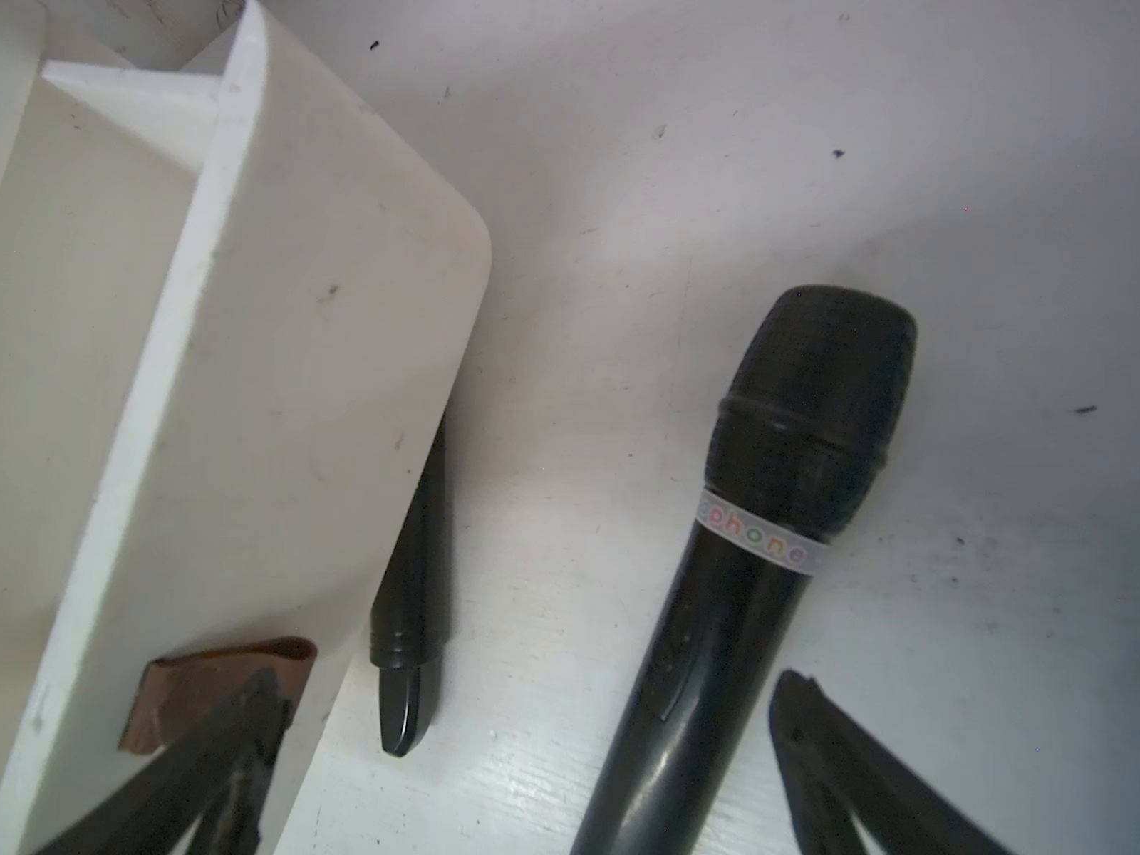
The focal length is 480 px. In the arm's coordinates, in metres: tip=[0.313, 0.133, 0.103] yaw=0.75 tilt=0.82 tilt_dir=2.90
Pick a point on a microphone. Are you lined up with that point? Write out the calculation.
Microphone: pixel (719, 650)
Spot straight below the gripper: (655, 621)
Offset right in the image ≈ 0.028 m
Offset up in the image ≈ 0.000 m
Image right, in the arm's axes = (cos(yaw), sin(yaw)) = (cos(0.75), sin(0.75)) = (0.732, 0.682)
Image up, in the arm's axes = (-sin(yaw), cos(yaw)) = (-0.682, 0.732)
Move = offset right × image right + offset up × image up = 0.028 × (0.732, 0.682) + 0.000 × (-0.682, 0.732) = (0.020, 0.019) m
Target = tip + move = (0.313, 0.133) + (0.020, 0.019) = (0.333, 0.152) m
Distance to move = √(0.020² + 0.019²) = 0.028 m
Lined up (within 0.02 m)? 0.028 ≥ 0.02, so no
